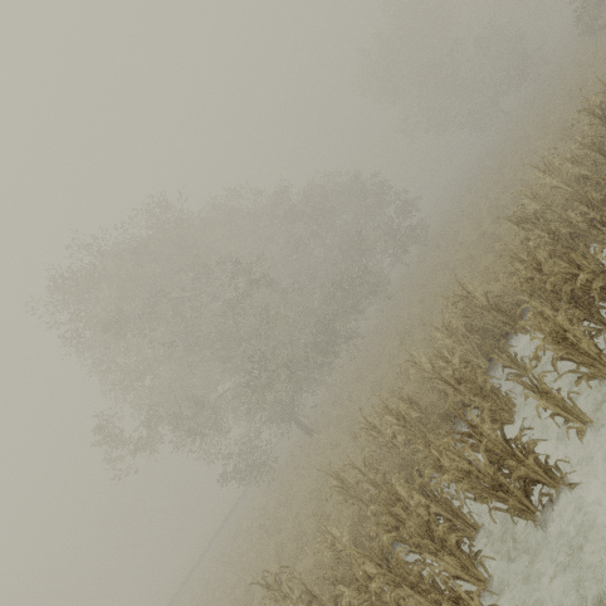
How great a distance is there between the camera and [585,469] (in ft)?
20.9

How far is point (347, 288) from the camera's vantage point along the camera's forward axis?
26.7 metres

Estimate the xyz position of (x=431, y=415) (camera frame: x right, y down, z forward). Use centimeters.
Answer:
(305, 262, 1004)

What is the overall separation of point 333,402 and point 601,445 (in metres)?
18.7

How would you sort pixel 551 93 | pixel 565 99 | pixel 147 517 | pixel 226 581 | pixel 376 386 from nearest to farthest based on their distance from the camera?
pixel 376 386
pixel 226 581
pixel 565 99
pixel 551 93
pixel 147 517

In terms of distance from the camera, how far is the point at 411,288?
27448mm

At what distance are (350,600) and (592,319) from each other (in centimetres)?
601

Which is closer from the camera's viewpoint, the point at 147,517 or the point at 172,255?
the point at 172,255

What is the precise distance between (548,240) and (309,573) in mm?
10062

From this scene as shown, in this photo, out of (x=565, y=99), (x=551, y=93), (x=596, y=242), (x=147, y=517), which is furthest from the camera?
(x=147, y=517)

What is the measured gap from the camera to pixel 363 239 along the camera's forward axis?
30.5 m

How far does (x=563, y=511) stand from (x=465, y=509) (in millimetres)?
2106

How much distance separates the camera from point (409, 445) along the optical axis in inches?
403

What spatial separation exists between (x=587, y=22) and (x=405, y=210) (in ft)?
53.7

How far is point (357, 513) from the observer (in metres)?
10.7

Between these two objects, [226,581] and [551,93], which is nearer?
[226,581]

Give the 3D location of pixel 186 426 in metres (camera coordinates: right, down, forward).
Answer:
(-6.59, 6.82, 23.23)

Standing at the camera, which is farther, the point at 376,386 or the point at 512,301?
the point at 376,386

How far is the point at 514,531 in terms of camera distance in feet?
22.4
